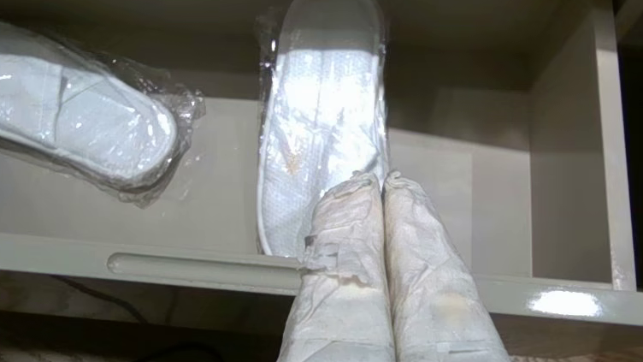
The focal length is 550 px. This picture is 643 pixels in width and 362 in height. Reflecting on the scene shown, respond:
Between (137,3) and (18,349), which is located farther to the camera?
(18,349)

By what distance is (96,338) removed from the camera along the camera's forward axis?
0.825 metres

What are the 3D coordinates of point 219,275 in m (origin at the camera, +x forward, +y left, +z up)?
(0.254, 0.047, -0.044)

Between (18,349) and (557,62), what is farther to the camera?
(18,349)

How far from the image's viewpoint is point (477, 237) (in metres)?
0.457

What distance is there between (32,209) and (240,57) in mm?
235

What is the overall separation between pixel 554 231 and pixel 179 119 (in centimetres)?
33.0

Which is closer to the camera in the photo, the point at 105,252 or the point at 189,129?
the point at 105,252

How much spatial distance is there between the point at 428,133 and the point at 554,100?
0.109 metres

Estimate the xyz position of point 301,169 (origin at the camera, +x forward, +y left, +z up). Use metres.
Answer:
(0.434, 0.016, 0.008)

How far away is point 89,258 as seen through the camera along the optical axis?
25.6 centimetres

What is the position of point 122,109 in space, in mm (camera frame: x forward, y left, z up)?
(487, 172, 60)

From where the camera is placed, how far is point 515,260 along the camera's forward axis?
44.8 cm

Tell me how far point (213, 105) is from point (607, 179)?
1.131 ft

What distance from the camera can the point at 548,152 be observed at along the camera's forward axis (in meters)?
0.429

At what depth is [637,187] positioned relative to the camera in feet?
2.866

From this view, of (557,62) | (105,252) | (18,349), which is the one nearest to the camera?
(105,252)

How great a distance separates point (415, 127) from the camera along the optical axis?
494 millimetres

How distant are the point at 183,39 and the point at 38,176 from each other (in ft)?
0.611

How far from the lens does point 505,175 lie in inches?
18.65

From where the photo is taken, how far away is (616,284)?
0.303 m

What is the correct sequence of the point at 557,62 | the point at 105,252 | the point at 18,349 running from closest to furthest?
the point at 105,252 → the point at 557,62 → the point at 18,349

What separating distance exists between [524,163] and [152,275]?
0.342m
